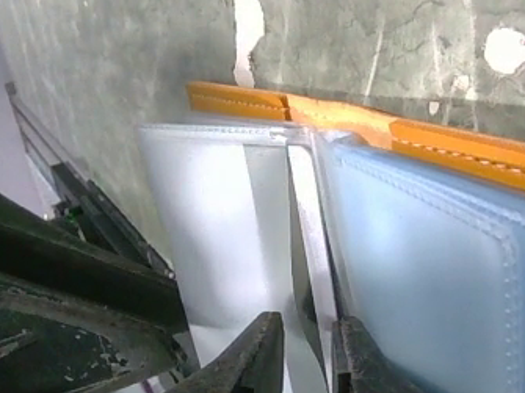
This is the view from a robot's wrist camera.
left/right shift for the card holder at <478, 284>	Right 2.5 cm.
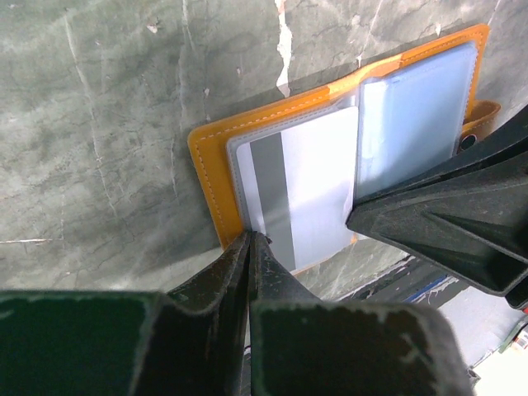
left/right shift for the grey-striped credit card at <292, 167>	Right 1.1 cm.
